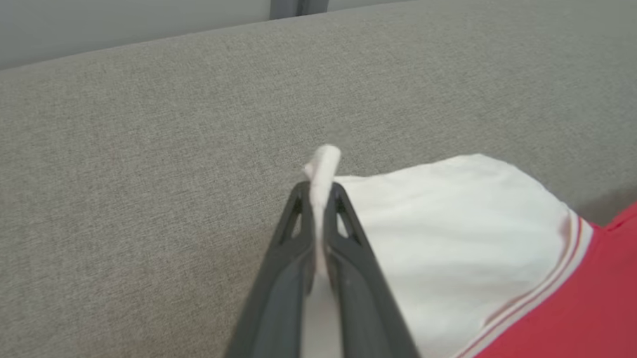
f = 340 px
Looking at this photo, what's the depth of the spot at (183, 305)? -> That's 6.6in.
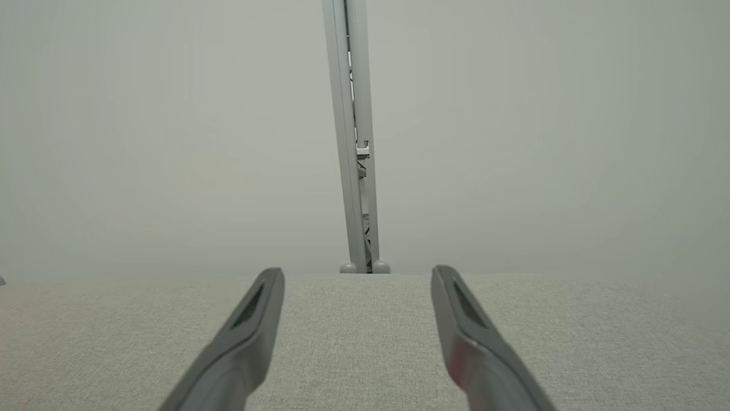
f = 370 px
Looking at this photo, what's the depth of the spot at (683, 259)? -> That's 28.9in.
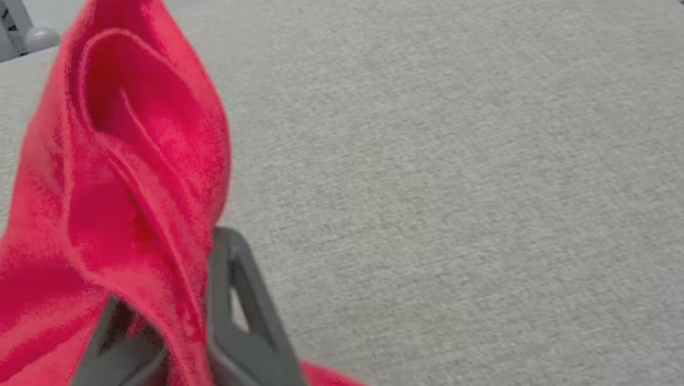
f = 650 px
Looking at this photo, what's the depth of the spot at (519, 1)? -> That's 14.3in.
